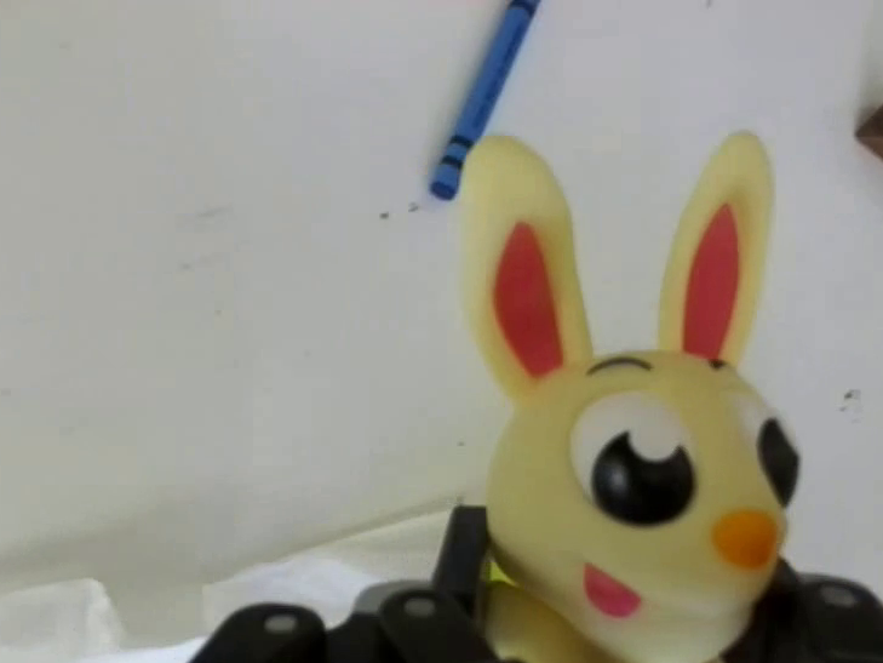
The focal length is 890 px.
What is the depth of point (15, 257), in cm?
19.9
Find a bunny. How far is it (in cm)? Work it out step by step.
Position in the image: (646, 458)
Opposite edges: (495, 450), (784, 432)
Size in the image = sqrt((784 - 495)^2 + (450 - 432)^2) = 290 px
Actual size ≈ 4.5 cm
Distance = focal length * actual size / size in the image = 890 * 4.5 / 290 = 13.8 cm
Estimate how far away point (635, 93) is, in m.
0.276
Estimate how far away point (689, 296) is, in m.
0.155
